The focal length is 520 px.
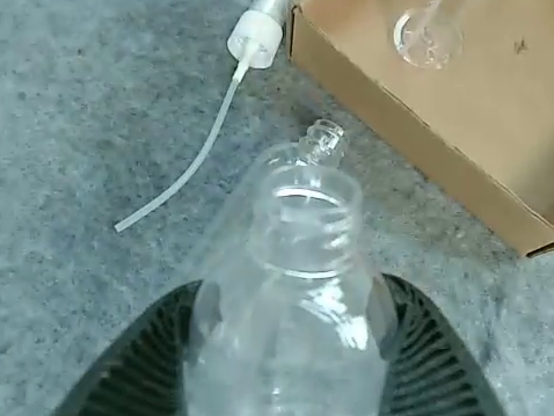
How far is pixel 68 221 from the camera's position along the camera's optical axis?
0.764 feet

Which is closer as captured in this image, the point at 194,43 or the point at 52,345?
the point at 52,345

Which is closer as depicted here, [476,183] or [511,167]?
[476,183]

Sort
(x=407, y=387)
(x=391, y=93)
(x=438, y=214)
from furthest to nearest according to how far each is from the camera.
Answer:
(x=438, y=214), (x=391, y=93), (x=407, y=387)

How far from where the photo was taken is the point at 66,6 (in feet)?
0.875

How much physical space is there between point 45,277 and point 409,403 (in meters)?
0.180

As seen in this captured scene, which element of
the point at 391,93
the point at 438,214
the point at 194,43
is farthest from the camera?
the point at 194,43

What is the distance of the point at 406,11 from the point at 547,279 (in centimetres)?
15.2

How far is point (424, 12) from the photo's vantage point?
0.885ft

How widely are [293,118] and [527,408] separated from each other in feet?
0.532

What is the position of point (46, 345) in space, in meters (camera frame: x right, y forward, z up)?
(-0.091, 0.217, -0.055)

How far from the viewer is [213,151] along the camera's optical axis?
24.5 cm

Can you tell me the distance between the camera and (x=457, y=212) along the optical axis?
23.8 centimetres

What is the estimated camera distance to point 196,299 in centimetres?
11.7

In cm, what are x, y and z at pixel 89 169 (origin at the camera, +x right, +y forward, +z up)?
(-8.3, 24.0, 1.7)

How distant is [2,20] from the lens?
0.864 ft

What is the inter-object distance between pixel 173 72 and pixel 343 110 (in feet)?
0.279

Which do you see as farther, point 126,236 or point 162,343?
point 126,236

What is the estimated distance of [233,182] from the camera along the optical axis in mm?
240

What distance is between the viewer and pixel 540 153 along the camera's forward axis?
0.247 m

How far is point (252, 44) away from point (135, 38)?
6.2 cm

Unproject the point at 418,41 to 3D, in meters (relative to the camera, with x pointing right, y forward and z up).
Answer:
(0.073, 0.264, 0.086)

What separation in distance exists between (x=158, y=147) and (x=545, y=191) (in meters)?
0.183
